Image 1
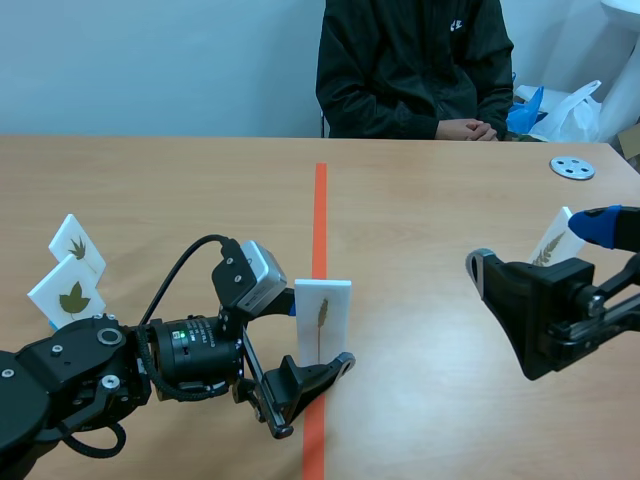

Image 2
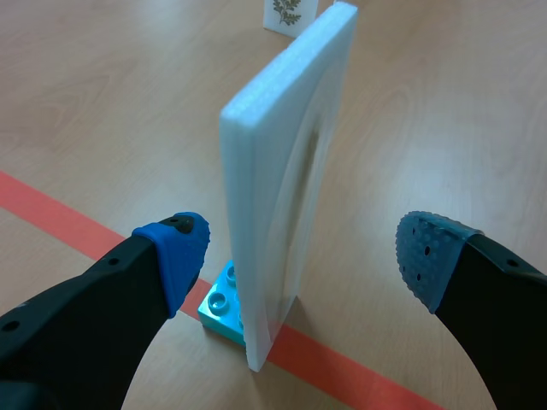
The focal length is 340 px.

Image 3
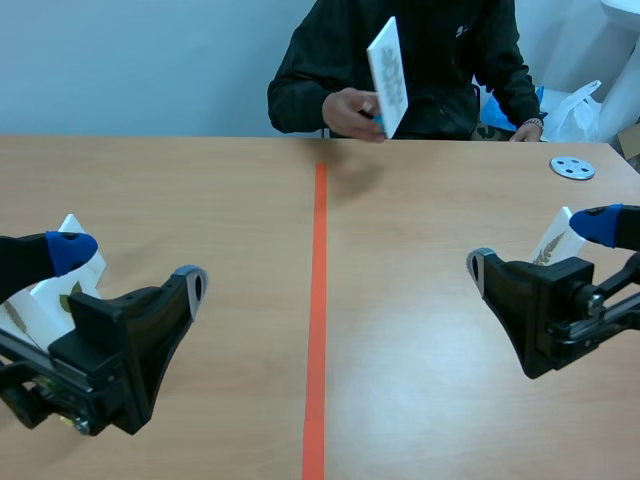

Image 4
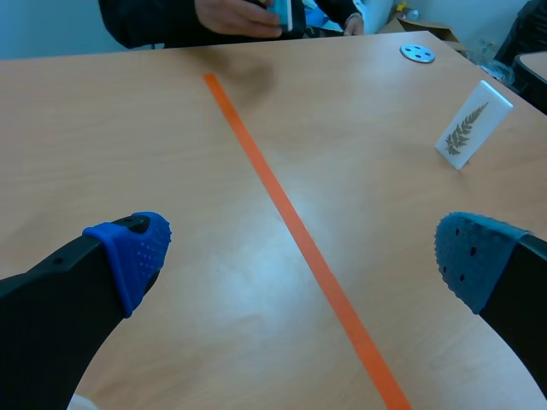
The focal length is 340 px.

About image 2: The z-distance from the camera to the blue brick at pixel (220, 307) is 155 mm.
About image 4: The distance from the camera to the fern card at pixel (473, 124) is 458 mm.
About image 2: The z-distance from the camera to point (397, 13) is 394 mm.
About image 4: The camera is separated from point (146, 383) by 271 mm.
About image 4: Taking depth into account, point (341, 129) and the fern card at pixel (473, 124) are 181 mm apart.
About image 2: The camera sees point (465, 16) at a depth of 402 mm.
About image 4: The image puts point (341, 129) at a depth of 512 mm.
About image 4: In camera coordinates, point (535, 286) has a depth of 78 mm.
